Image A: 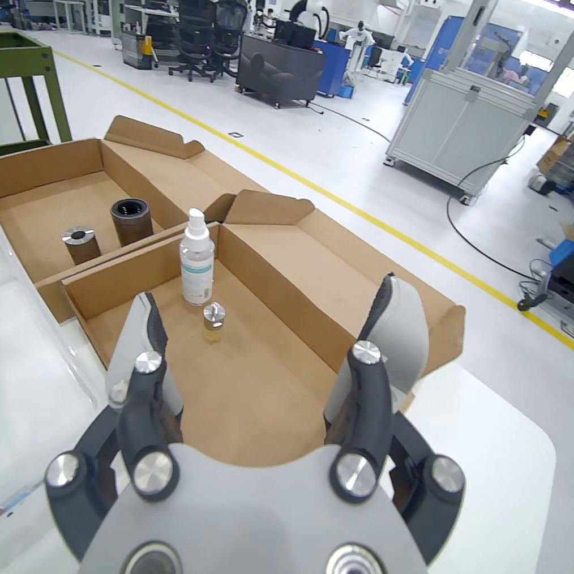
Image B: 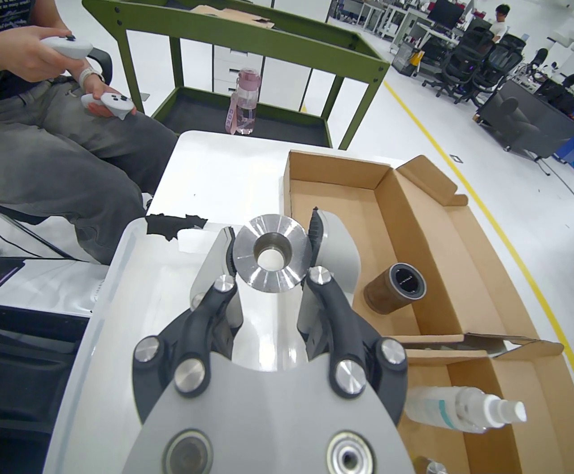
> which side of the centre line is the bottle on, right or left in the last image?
right
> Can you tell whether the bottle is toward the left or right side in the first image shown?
left
